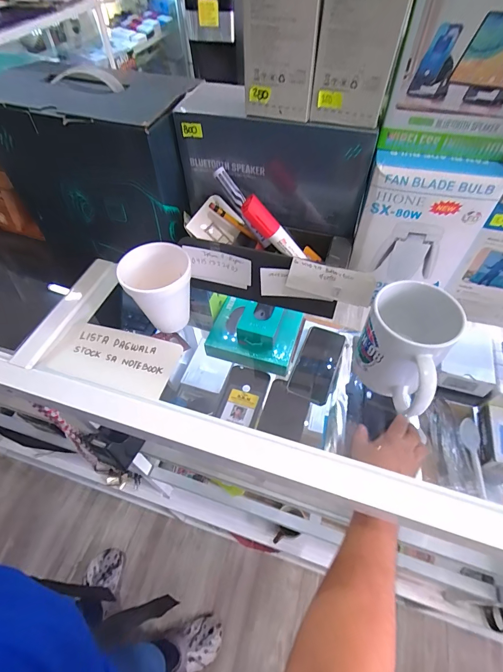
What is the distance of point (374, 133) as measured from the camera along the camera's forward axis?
29.9 cm

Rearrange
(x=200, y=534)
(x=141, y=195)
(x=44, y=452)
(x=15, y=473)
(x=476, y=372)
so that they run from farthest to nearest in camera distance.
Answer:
(x=15, y=473), (x=200, y=534), (x=44, y=452), (x=476, y=372), (x=141, y=195)

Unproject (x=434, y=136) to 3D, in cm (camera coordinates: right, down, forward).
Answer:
(15.8, -17.2, 29.0)

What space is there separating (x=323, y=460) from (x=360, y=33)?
0.354 m

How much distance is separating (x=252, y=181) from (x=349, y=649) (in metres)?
0.451

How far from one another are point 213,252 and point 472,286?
0.969 ft

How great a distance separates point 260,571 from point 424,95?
1293 mm

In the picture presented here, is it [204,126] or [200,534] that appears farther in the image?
[200,534]

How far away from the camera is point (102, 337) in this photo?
1.415ft

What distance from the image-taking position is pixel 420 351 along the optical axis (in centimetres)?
29.4

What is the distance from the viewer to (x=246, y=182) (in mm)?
376

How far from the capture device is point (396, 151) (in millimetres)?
306

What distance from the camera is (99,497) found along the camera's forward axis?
1.249 meters

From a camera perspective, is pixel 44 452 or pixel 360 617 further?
pixel 44 452

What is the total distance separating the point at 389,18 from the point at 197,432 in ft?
1.227

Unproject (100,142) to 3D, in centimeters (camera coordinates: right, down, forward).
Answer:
(-15.5, -19.8, 34.5)

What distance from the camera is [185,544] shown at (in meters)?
1.166

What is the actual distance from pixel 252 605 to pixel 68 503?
760 millimetres

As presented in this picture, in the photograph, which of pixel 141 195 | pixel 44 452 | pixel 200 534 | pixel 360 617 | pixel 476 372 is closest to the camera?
pixel 360 617

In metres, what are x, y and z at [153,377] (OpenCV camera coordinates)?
(-0.114, 0.048, 0.392)

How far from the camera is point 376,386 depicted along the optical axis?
14.19 inches

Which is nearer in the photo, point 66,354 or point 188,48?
point 66,354

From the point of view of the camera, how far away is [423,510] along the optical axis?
303mm
